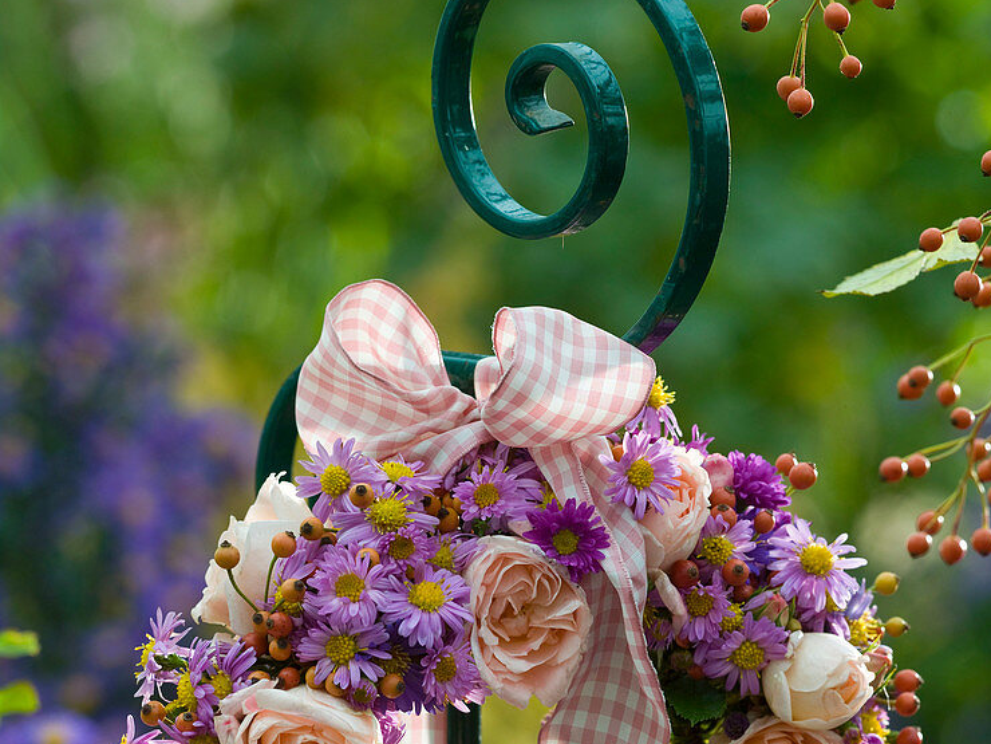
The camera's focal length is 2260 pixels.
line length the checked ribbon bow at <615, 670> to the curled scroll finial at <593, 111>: 19 cm
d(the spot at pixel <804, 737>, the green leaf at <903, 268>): 17 cm
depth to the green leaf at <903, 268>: 81 cm
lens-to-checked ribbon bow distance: 79 cm
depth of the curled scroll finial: 79 cm
